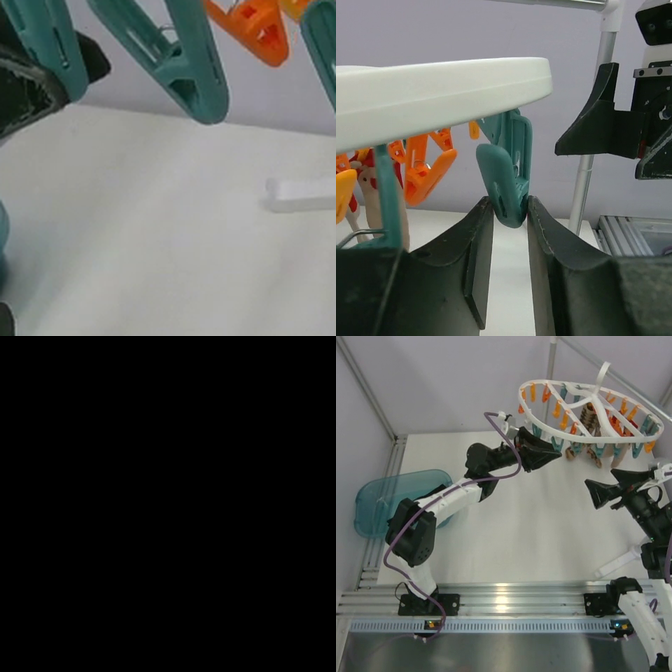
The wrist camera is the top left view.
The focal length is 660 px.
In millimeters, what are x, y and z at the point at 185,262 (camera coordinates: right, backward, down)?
(19, -690, 100)

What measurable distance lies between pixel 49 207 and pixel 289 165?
30.5 centimetres

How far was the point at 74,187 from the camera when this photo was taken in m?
0.86

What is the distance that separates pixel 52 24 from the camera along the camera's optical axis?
0.22 meters

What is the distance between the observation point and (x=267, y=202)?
720mm

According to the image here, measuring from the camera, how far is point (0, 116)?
24.3cm

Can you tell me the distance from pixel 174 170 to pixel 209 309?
9.57 inches

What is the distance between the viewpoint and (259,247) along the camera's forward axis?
2.223 feet

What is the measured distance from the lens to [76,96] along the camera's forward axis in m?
0.23

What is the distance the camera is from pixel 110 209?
2.634ft

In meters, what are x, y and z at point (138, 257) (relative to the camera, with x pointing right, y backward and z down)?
(-0.031, -0.719, 0.099)

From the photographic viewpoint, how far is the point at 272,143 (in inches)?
32.20

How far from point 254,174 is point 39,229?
0.882 feet

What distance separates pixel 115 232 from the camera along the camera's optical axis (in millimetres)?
765

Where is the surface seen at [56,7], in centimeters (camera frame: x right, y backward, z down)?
(-3.6, -22.2, -5.1)
